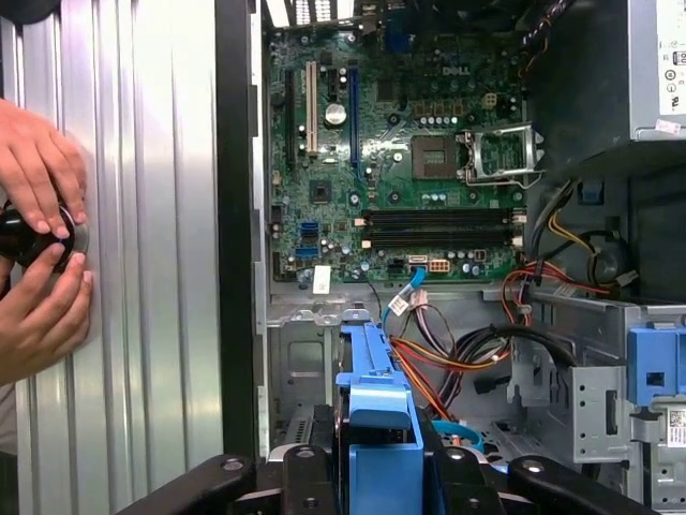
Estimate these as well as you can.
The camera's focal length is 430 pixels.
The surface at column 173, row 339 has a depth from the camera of 43.0 cm.
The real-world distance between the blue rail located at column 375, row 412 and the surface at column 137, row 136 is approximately 41.4 cm.
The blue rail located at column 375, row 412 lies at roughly 11.8 cm from the camera.
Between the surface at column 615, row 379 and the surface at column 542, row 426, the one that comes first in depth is the surface at column 615, row 379.
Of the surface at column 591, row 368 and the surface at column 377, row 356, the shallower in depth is the surface at column 377, row 356.
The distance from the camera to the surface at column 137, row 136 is 42.7 cm.
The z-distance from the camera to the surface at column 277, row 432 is 39.4 cm.
